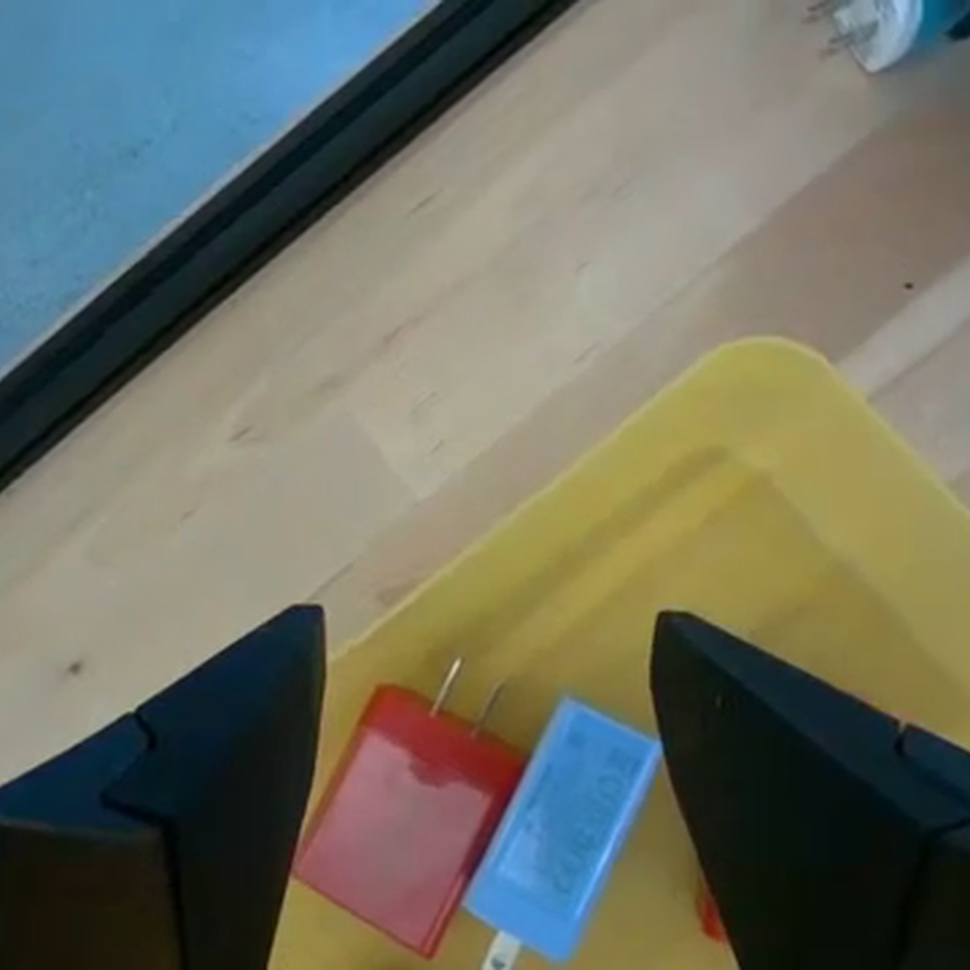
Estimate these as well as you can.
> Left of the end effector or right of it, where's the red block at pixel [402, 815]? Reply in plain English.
The red block at pixel [402, 815] lies to the gripper's left.
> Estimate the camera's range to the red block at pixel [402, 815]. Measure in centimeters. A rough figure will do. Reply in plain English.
The estimated depth of the red block at pixel [402, 815] from the camera is 23cm.
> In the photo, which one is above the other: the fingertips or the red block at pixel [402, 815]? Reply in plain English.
The fingertips appear above the red block at pixel [402, 815] in the photo.
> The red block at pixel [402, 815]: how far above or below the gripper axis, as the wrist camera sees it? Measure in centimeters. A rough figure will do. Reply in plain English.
In the tool frame, the up-or-down offset from the tool line to the red block at pixel [402, 815] is 10cm down.
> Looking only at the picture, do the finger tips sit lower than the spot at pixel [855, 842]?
No.
